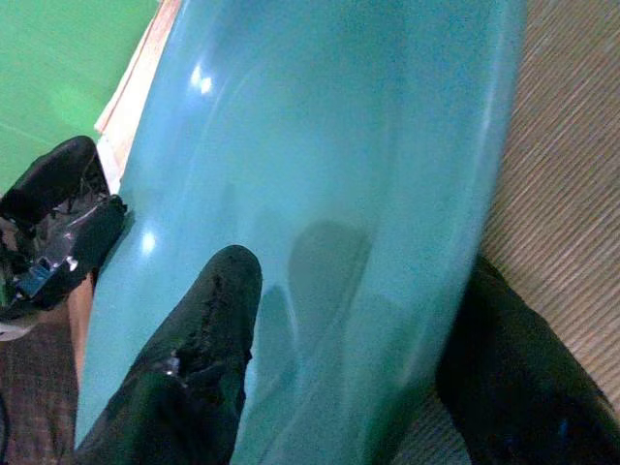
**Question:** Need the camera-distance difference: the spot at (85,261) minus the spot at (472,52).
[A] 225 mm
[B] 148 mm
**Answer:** B

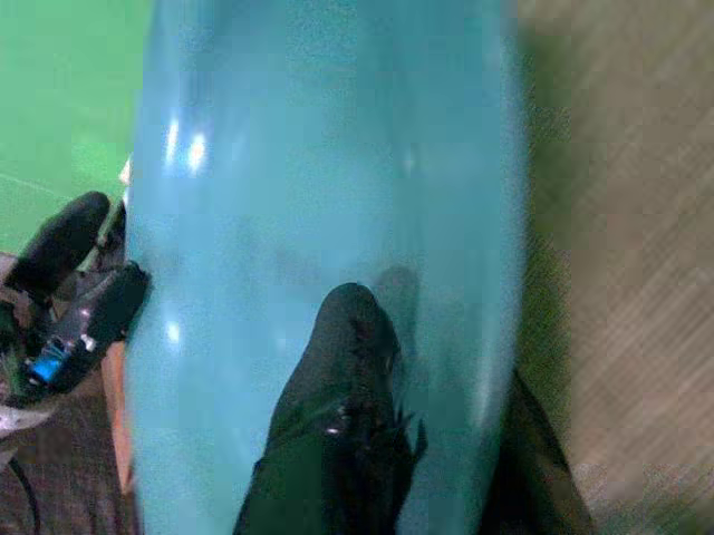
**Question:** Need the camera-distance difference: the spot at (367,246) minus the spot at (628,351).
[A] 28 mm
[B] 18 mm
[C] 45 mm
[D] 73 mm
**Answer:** A

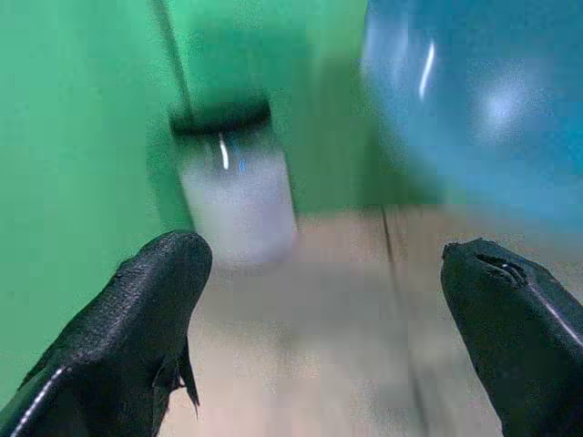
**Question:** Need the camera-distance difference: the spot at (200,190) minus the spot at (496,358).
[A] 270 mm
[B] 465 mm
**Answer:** A

